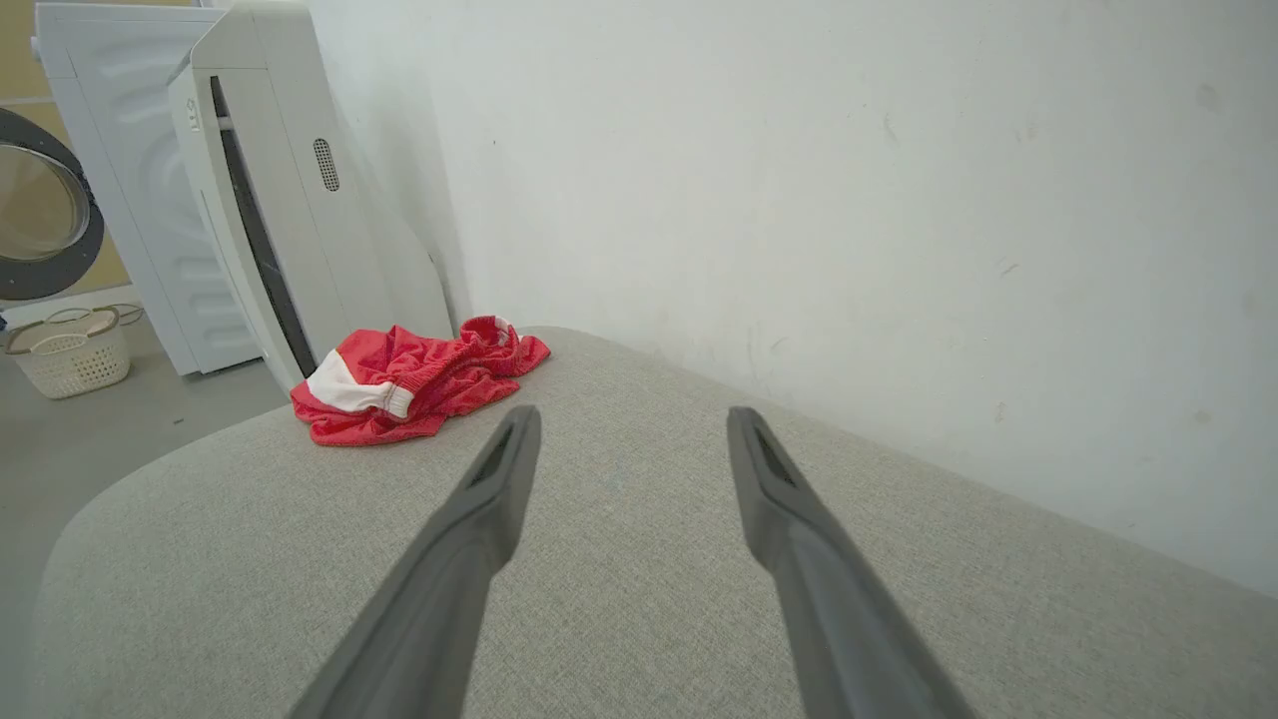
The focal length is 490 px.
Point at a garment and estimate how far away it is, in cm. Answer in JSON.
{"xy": [396, 380], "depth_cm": 37.0}
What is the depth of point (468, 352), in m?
0.435
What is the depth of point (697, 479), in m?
0.323
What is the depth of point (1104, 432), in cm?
38.5
